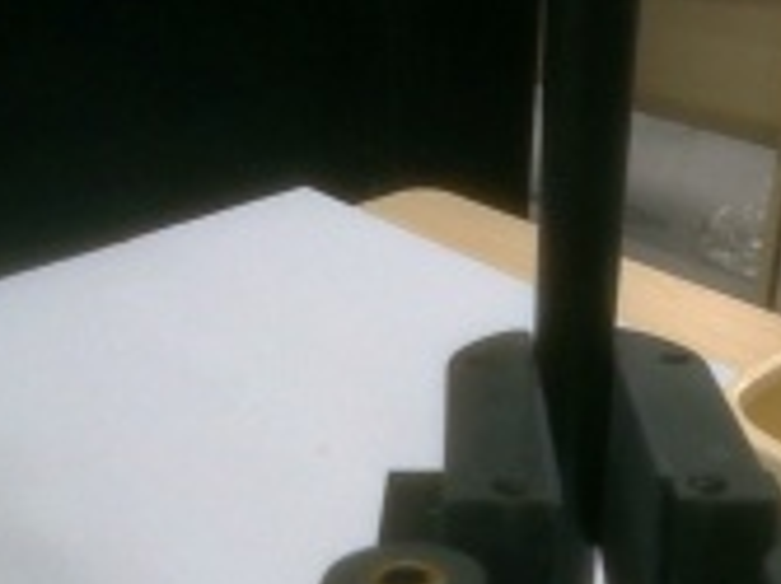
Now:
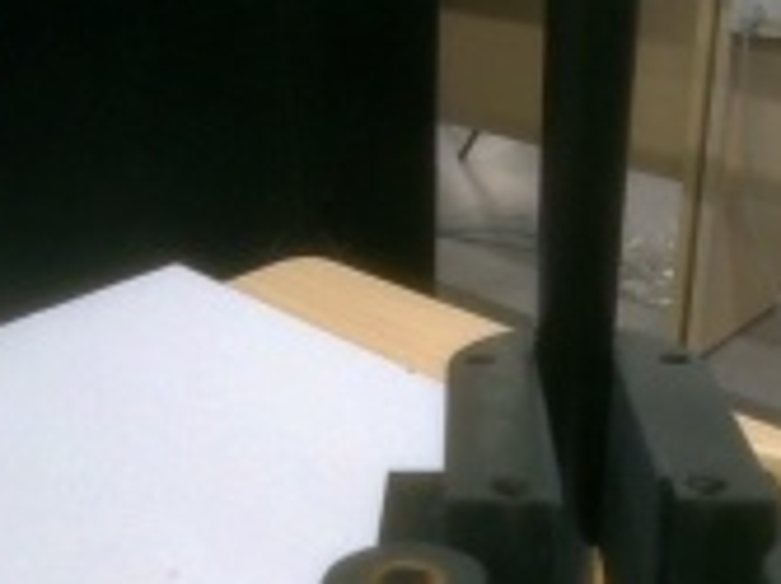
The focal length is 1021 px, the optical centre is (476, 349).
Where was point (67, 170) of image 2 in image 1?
[184, 111]
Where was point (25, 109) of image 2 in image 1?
[149, 51]
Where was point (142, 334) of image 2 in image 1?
[279, 247]
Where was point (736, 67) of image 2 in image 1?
out of view
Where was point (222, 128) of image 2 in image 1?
[328, 78]
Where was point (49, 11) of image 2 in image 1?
out of view
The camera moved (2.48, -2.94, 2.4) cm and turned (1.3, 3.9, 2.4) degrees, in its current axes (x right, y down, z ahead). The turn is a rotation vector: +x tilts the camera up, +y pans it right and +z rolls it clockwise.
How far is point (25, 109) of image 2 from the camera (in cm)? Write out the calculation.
Same point in image 1: (149, 51)
Lens distortion: small
Corrected for the turn = (149, 51) rotated by (-1.3, -3.9, -2.4) degrees = (61, 85)
Disparity in x = 61 - 25 = 36 px
Pixels from centre = 61 - 476 = -415 px
Depth = (focal length · move right - pixels from centre · move ahead) / disparity = (1021 · 2.48 - (-415) · 2.4) / 36 = (2532.08 - (-996)) / 36 = 3528.08 / 36 = 98.0 cm
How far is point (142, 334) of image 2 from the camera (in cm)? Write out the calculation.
Same point in image 1: (279, 247)
Lens distortion: small
Corrected for the turn = (279, 247) rotated by (-1.3, -3.9, -2.4) degrees = (203, 279)
Disparity in x = 203 - 142 = 61 px
Pixels from centre = 203 - 476 = -273 px
Depth = (focal length · move right - pixels from centre · move ahead) / disparity = (1021 · 2.48 - (-273) · 2.4) / 61 = (2532.08 - (-655.2)) / 61 = 3187.28 / 61 = 52.3 cm
